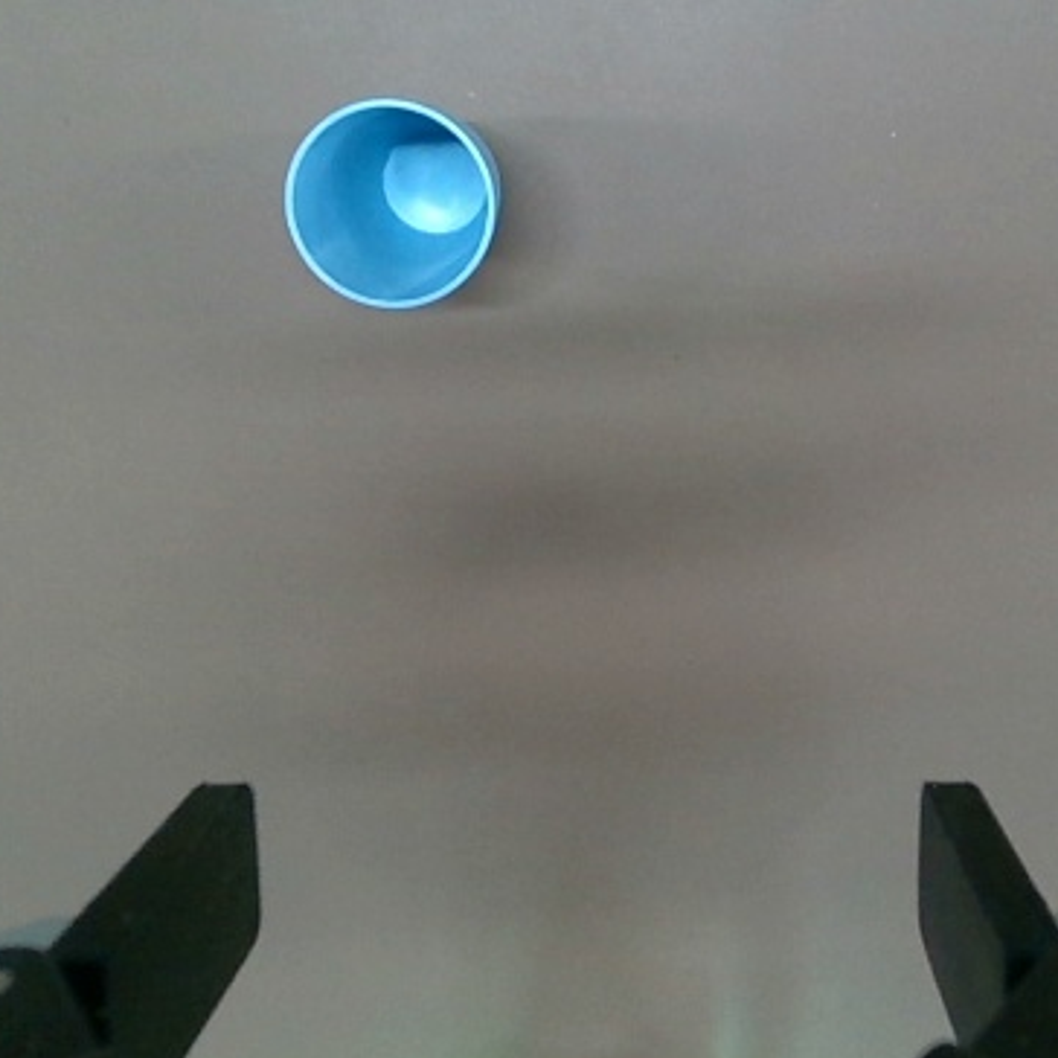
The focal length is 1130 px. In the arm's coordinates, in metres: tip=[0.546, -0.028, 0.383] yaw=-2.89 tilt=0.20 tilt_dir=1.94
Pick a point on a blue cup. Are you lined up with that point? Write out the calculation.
Blue cup: at (393, 181)
Spot straight below the gripper: (620, 279)
Error right in the image ~ -0.104 m
Error up in the image ~ 0.050 m
Image right, in the arm's axes = (cos(yaw), sin(yaw)) = (cos(-2.89), sin(-2.89)) = (-0.969, -0.249)
Image up, in the arm's axes = (-sin(yaw), cos(yaw)) = (0.249, -0.969)
Move = error right * image right + error up * image up = -0.104 * (-0.969, -0.249) + 0.050 * (0.249, -0.969) = (0.113, -0.023) m
Goal = tip + move = (0.546, -0.028) + (0.113, -0.023) = (0.659, -0.051) m
Length of the move = sqrt(0.113**2 + (-0.023)**2) = 0.115 m
Lined up (within 0.02 m)? 0.115 >= 0.02, so no
